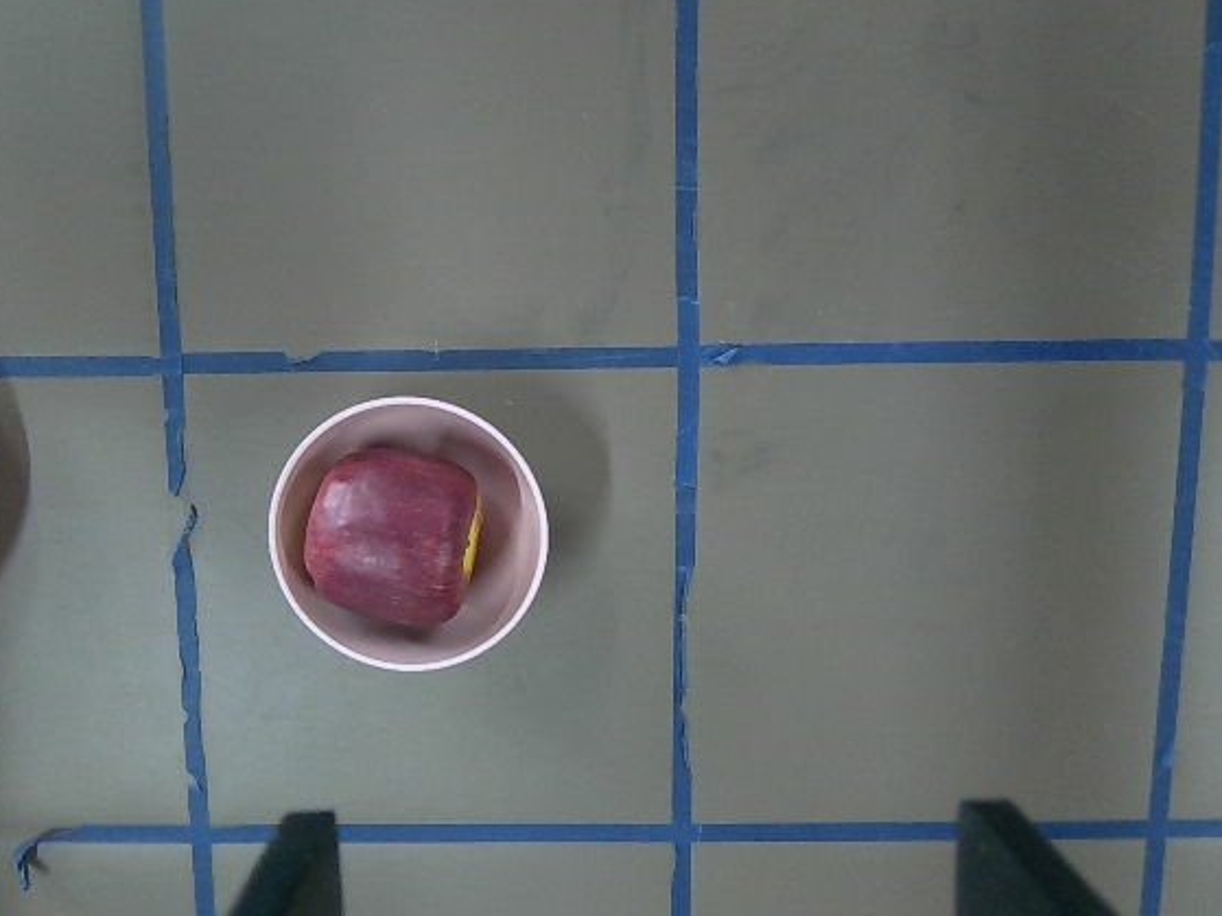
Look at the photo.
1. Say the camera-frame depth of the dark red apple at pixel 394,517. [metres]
0.425 metres.
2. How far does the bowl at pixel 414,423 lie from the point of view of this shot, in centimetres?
45.9 centimetres.
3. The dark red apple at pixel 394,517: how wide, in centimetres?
7.0 centimetres.
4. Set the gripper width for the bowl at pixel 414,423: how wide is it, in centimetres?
12.0 centimetres.
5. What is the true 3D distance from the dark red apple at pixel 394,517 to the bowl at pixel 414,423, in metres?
0.053 metres.
